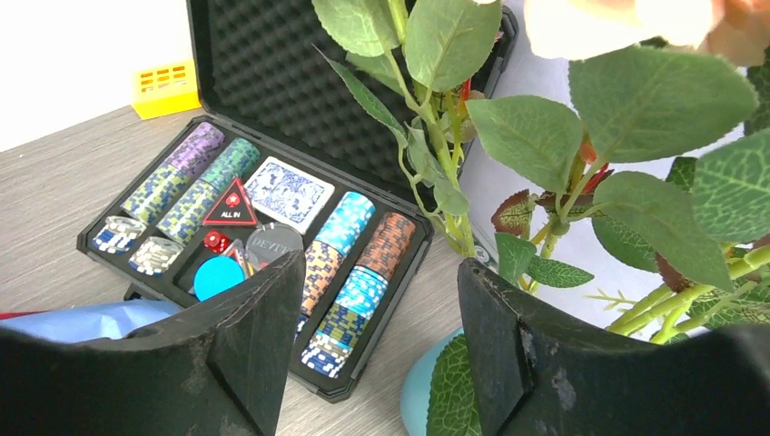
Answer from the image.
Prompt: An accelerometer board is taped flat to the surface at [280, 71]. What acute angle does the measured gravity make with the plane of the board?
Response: About 24°

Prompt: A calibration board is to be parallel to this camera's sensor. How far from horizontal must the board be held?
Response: About 27°

